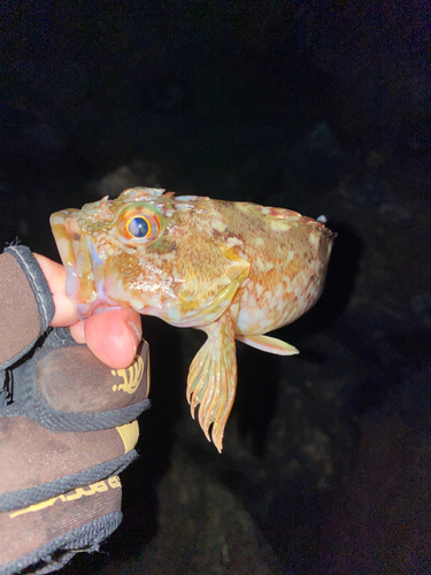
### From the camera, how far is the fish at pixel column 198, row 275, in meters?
0.117

